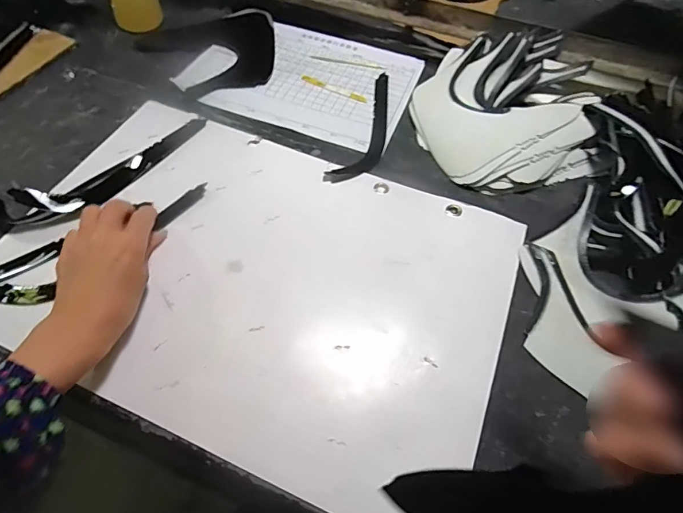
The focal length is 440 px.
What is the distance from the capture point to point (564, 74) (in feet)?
1.90

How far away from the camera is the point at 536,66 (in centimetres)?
58.4

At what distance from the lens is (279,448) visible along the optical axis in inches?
13.06

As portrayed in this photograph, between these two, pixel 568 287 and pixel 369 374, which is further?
pixel 568 287

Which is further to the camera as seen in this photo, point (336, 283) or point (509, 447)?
point (336, 283)

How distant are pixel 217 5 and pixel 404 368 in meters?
0.63

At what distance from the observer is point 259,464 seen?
324 mm

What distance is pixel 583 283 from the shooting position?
1.335 feet

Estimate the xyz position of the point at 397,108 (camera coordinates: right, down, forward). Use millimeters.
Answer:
(71, -189, 572)

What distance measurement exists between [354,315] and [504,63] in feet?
1.27

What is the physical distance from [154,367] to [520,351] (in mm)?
307

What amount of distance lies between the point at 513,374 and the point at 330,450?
0.534 feet

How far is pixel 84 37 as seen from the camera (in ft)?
2.03

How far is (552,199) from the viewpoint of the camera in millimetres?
498

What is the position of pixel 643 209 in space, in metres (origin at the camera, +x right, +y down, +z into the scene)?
(0.283, -0.044, 0.431)

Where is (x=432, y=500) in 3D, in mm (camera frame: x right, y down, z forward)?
(64, 171, 314)

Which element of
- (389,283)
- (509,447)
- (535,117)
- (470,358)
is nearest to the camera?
(509,447)

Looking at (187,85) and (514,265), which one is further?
(187,85)

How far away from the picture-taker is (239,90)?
0.57 metres

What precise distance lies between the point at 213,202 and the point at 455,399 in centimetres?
30.1

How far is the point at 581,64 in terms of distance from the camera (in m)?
0.59

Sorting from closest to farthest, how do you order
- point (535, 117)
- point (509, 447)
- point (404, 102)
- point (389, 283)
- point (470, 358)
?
1. point (509, 447)
2. point (470, 358)
3. point (389, 283)
4. point (535, 117)
5. point (404, 102)

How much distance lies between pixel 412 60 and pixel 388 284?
0.39 metres
